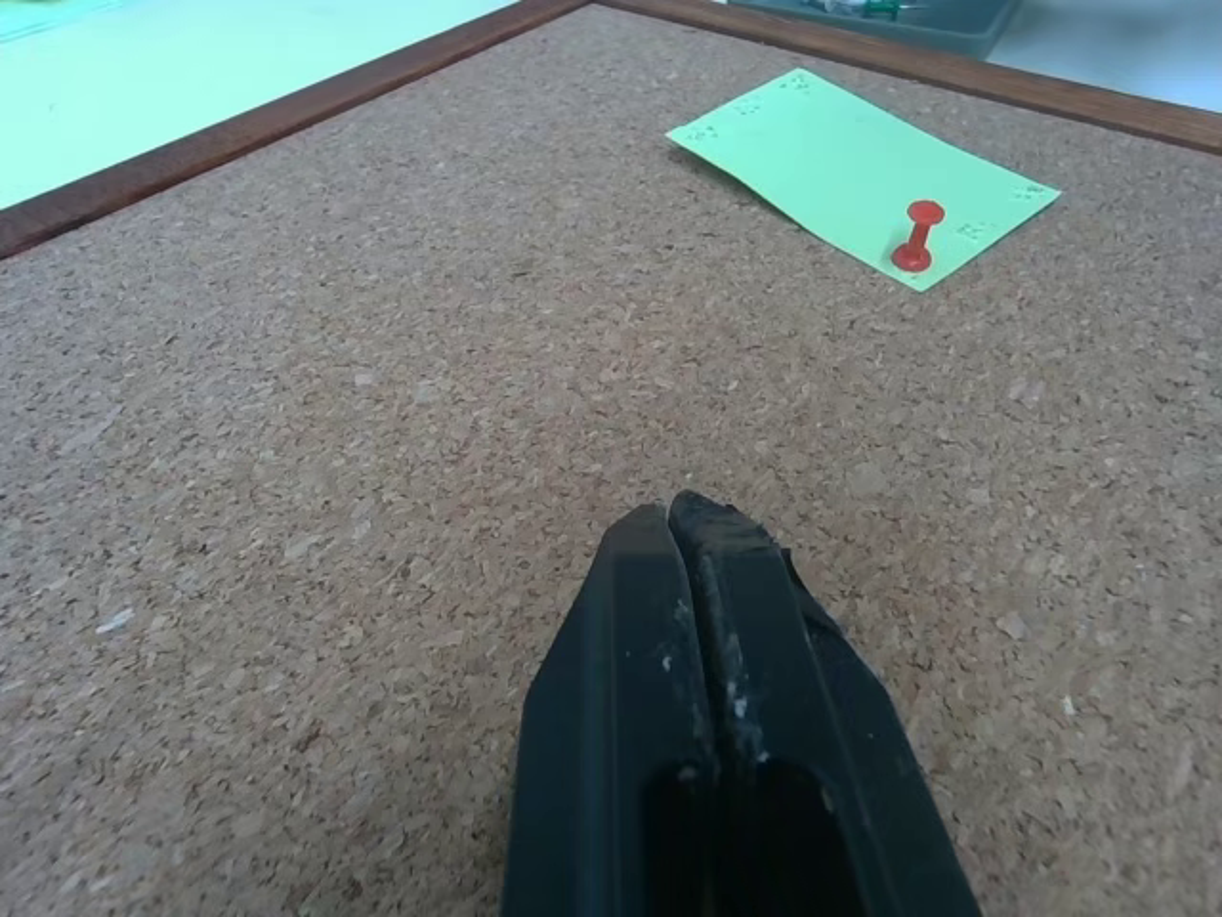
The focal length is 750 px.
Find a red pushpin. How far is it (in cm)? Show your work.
Pixel: (927, 214)
Edges: (907, 269), (932, 201)
Span in pixels = sqrt((932 - 907)**2 + (269 - 201)**2) = 72 px
Actual span ~ 1.4 cm
Distance from the camera = focal length * actual span / span in pixels = 750 * 1.4 / 72 = 14.6 cm
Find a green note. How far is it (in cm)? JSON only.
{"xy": [837, 163], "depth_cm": 18.0}
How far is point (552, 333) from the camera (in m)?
0.141
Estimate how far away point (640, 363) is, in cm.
13.5
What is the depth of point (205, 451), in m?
0.124
